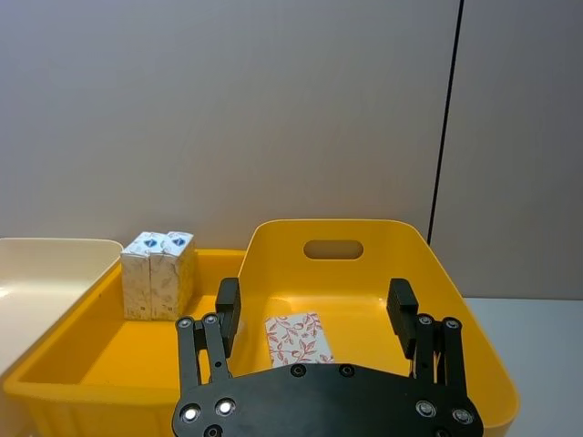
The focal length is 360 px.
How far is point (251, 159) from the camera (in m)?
0.455
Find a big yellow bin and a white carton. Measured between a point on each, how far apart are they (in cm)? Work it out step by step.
Big yellow bin: at (86, 375), depth ~ 38.0 cm
White carton: at (173, 257), depth ~ 42.2 cm
Offset in the image plane ~ 14.7 cm
Depth offset = 42.2 - 38.0 = 4.2 cm
Total distance = sqrt(offset in the image plane**2 + depth offset**2) = sqrt(14.7**2 + 4.2**2) = 15.3 cm
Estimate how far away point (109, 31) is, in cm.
40.6
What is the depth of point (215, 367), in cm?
13.3
